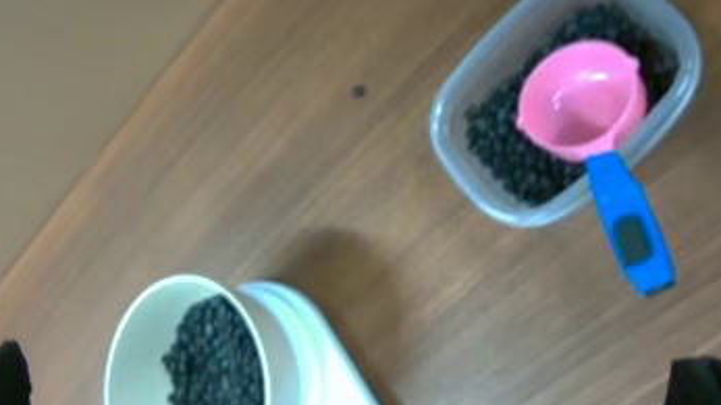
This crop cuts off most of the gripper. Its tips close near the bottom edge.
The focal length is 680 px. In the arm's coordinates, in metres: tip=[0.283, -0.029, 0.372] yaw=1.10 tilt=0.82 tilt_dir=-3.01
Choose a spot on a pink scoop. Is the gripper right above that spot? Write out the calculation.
Pink scoop: pixel (582, 92)
Where the gripper would land: (683, 314)
Gap right in the image ≈ -0.043 m
Gap up in the image ≈ 0.138 m
Image right, in the arm's axes = (cos(yaw), sin(yaw)) = (cos(1.10), sin(1.10)) = (0.454, 0.891)
Image up, in the arm's axes = (-sin(yaw), cos(yaw)) = (-0.891, 0.454)
Move = gap right × image right + gap up × image up = -0.043 × (0.454, 0.891) + 0.138 × (-0.891, 0.454) = (-0.142, 0.024) m
New position = tip + move = (0.283, -0.029) + (-0.142, 0.024) = (0.141, -0.005) m
Length of the move = √((-0.142)² + 0.024²) = 0.144 m
Lined up (within 0.02 m)? 0.144 ≥ 0.02, so no
